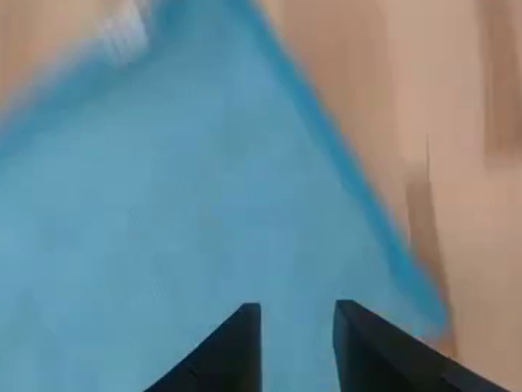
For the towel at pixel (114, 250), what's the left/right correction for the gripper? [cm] 7.2cm left
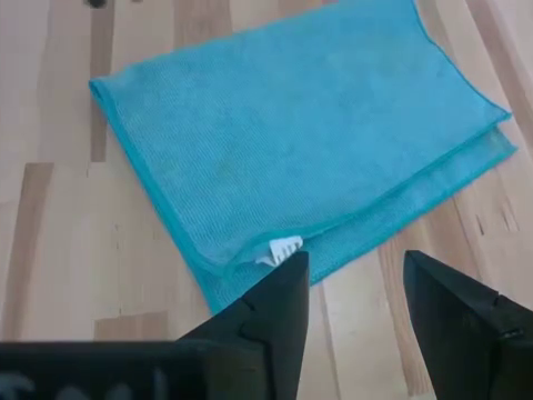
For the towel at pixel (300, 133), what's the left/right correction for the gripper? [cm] 2.7cm left
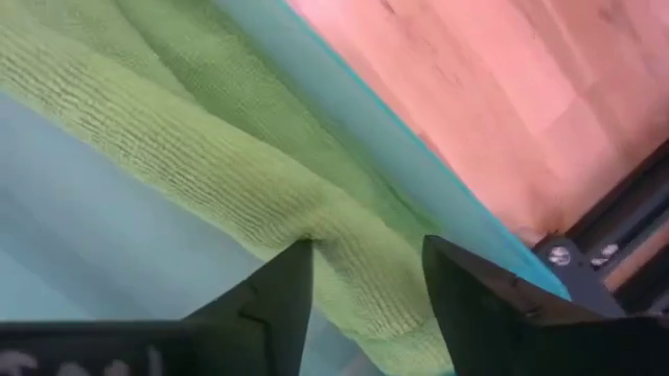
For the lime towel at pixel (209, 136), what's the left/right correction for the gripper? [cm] 5.1cm left
